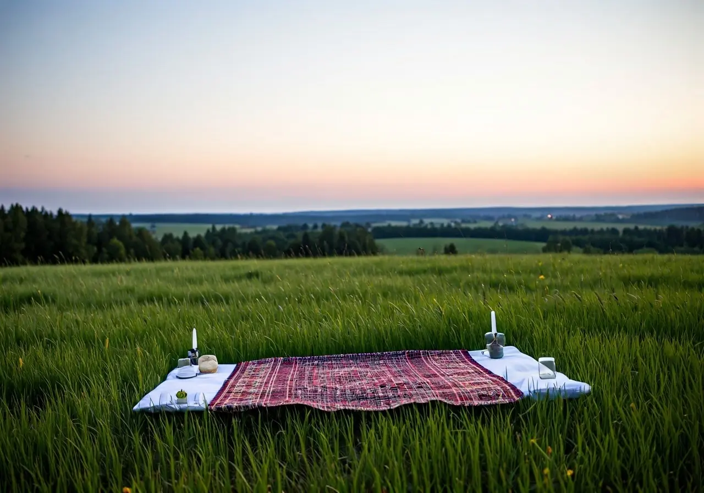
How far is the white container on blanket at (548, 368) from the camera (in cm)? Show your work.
Edge pixels: (546, 357), (546, 379)
Physical span ≈ 12.7 cm
Apparent span = 379 - 357 = 22 px
Focal length ≈ 500 px
Depth = focal length * physical span / apparent span = 500 * 12.7 / 22 = 288.6 cm
